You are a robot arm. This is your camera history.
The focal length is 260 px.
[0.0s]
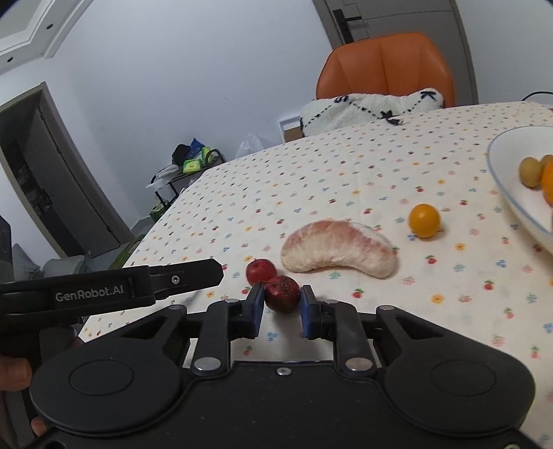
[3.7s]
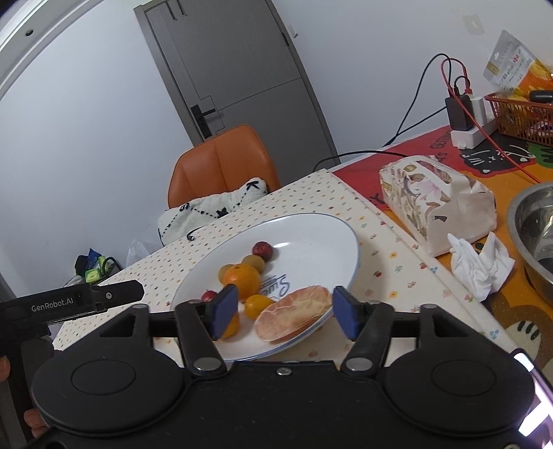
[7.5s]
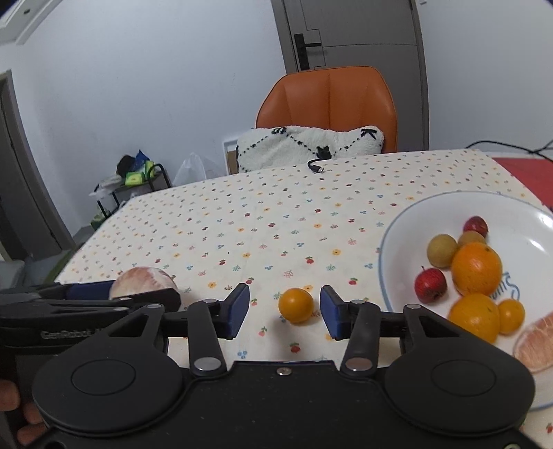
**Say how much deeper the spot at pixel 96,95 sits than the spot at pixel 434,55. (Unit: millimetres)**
Approximately 349 millimeters.

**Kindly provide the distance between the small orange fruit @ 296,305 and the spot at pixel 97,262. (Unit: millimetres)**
Approximately 313 millimeters.

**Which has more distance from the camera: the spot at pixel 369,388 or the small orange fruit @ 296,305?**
The small orange fruit @ 296,305.

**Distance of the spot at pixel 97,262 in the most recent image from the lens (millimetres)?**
Approximately 305 millimeters.

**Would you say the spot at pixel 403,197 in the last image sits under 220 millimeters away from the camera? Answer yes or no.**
No.

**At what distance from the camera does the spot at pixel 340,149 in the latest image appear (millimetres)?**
Approximately 712 millimeters.

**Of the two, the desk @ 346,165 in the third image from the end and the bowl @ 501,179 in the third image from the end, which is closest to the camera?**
The bowl.

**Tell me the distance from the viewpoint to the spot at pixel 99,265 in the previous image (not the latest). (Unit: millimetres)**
Approximately 1588 millimeters.

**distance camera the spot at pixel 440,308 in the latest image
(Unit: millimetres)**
Approximately 156 millimeters.

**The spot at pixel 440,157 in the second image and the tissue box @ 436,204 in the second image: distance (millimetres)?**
Approximately 277 millimeters.

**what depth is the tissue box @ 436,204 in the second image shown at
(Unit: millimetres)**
Approximately 199 millimeters.

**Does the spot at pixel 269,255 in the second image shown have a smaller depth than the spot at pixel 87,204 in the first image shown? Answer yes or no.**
Yes.

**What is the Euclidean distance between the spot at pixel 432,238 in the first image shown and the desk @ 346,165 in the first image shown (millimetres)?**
Approximately 167 millimeters.

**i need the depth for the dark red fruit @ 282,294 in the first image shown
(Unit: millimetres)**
Approximately 136 millimeters.

